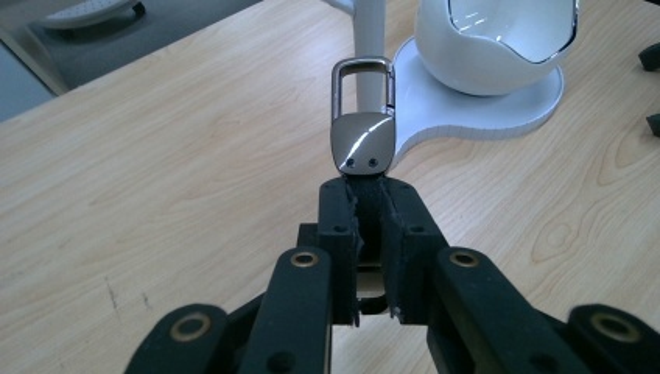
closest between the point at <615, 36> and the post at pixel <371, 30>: The post at pixel <371, 30>.
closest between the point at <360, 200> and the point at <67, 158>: The point at <360, 200>.
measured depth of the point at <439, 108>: 320 mm.
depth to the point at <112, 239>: 285 mm.
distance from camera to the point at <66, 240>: 288 mm.
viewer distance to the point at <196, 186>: 309 mm.
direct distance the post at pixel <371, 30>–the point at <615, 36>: 356 mm.
